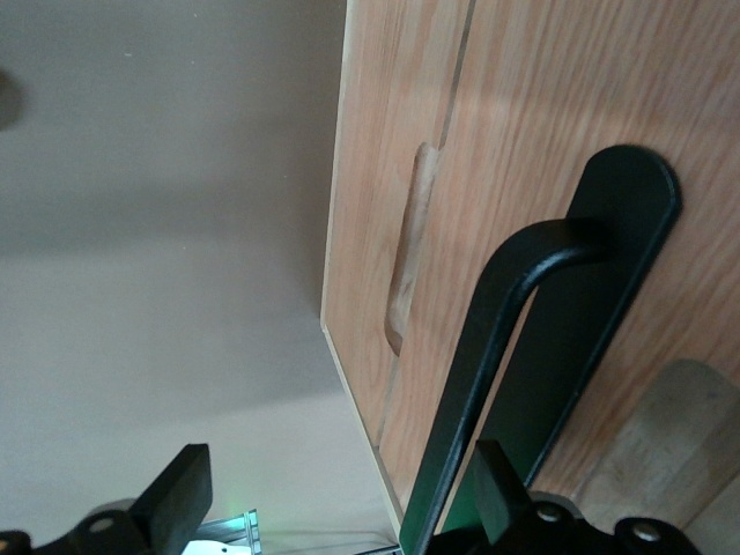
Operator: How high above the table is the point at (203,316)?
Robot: 0 millimetres
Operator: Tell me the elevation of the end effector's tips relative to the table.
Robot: 240 millimetres
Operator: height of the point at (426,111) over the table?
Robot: 140 millimetres
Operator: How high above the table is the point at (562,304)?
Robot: 259 millimetres
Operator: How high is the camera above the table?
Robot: 340 millimetres
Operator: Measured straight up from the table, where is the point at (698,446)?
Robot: 306 millimetres
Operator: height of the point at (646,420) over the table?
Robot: 294 millimetres
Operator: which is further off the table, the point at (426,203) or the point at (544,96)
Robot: the point at (544,96)
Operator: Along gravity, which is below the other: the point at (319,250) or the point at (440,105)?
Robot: the point at (319,250)
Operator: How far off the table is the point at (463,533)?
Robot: 264 millimetres
